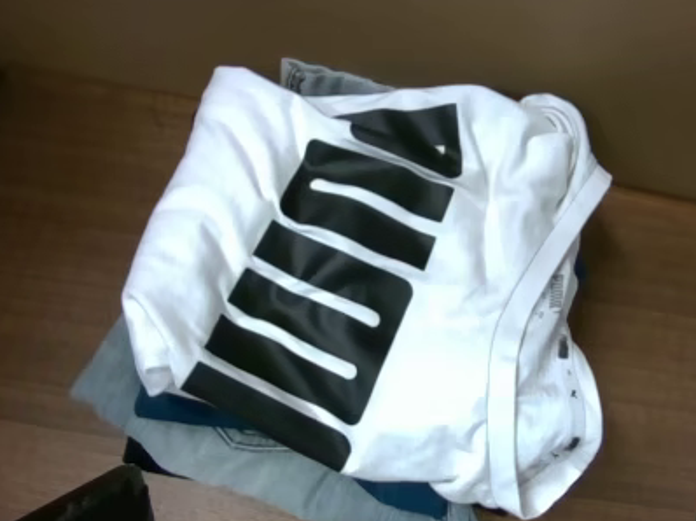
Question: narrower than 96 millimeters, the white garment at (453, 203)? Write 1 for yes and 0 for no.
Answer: 0

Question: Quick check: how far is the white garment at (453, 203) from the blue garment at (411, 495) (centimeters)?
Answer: 15.8 centimeters

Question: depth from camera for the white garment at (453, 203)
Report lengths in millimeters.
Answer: 301 millimeters

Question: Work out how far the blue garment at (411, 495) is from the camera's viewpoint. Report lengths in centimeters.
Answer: 30.6 centimeters

